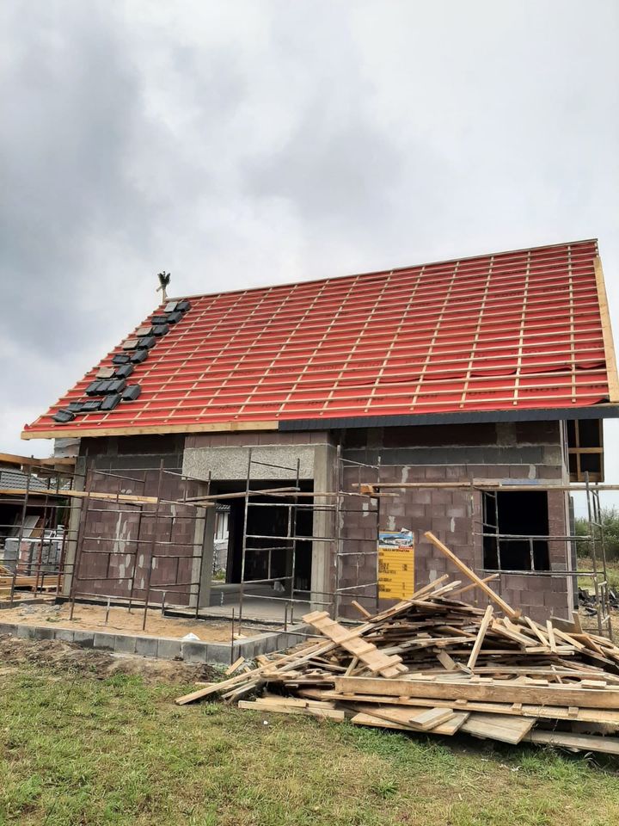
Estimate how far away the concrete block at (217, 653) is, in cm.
803.1
